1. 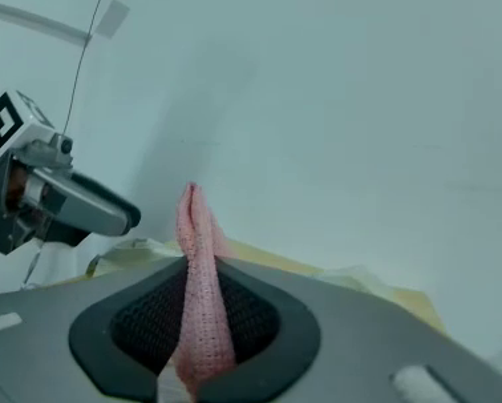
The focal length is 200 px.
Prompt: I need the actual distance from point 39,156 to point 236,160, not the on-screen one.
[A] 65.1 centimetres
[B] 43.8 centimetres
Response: [B] 43.8 centimetres

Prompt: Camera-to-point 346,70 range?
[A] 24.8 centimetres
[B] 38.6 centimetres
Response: [B] 38.6 centimetres

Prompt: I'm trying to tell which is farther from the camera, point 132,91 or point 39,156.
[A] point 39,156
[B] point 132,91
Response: [B] point 132,91

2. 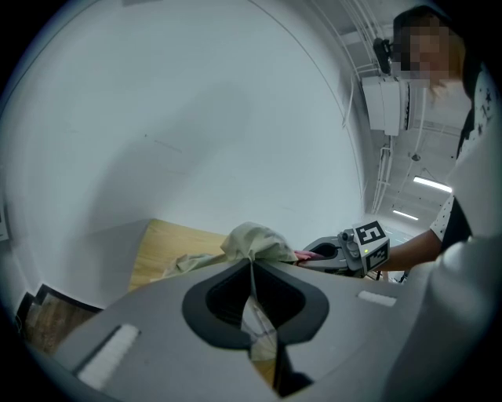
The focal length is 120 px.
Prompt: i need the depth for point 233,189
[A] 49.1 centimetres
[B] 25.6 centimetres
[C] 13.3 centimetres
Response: [A] 49.1 centimetres

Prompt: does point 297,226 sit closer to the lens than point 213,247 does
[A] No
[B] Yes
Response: [A] No

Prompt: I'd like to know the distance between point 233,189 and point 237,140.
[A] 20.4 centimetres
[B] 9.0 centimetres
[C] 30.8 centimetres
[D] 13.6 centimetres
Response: [A] 20.4 centimetres

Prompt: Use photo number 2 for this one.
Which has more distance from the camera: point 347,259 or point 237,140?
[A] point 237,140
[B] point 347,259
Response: [A] point 237,140

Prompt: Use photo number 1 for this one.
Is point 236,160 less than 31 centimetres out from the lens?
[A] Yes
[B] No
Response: [B] No

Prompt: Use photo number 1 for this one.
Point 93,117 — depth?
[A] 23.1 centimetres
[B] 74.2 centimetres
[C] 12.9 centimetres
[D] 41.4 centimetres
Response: [B] 74.2 centimetres

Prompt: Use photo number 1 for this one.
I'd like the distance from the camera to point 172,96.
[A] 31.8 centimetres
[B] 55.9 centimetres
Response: [B] 55.9 centimetres

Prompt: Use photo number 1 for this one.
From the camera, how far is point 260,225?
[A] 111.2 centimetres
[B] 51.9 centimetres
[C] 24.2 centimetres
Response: [B] 51.9 centimetres

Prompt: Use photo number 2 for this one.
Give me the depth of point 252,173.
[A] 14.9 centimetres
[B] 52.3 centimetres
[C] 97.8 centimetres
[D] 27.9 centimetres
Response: [B] 52.3 centimetres

